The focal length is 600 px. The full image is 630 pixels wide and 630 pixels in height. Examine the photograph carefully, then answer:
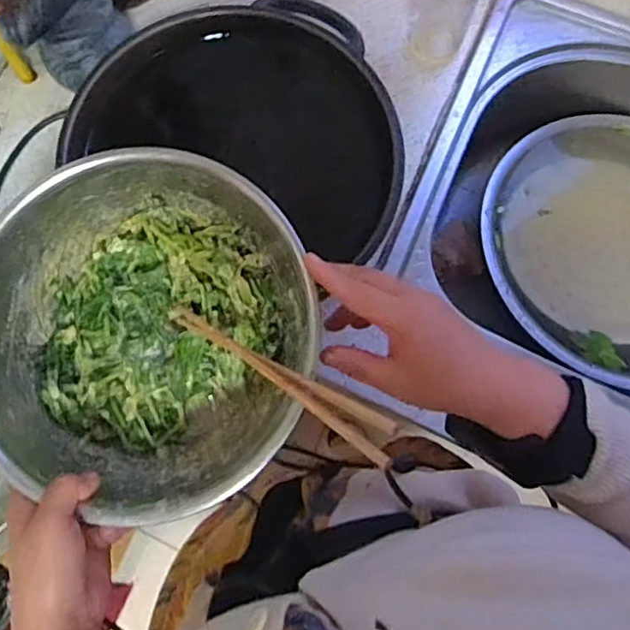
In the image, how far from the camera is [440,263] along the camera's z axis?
82.0 cm

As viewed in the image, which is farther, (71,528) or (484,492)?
(484,492)

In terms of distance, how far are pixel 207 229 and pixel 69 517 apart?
23.7cm

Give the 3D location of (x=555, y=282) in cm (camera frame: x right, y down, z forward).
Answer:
(30.1, -4.7, 79.5)

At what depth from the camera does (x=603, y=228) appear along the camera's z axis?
80.8 centimetres

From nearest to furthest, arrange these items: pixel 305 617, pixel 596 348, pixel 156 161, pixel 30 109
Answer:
pixel 305 617 → pixel 156 161 → pixel 30 109 → pixel 596 348

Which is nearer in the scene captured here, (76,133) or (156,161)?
(156,161)

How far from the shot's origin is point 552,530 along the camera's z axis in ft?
1.10

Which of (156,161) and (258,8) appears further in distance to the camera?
(258,8)

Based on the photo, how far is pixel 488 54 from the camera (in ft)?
2.21

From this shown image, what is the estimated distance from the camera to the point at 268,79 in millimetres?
591

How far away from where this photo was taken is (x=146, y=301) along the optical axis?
463 mm

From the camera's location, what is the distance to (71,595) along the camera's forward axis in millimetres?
374

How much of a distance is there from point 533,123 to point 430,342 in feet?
1.81

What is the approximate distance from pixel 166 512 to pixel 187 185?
237 millimetres

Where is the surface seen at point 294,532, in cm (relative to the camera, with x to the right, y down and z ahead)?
(-1.7, 15.0, 45.5)

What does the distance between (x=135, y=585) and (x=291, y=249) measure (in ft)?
3.45

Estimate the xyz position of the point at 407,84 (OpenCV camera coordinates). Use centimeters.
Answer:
(10.6, -26.6, 67.1)

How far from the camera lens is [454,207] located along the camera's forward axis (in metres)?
0.85

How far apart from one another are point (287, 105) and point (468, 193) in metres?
0.35

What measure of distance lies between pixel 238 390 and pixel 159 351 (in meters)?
0.08

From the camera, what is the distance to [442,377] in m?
0.40

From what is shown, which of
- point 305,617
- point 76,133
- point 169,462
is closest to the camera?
point 305,617
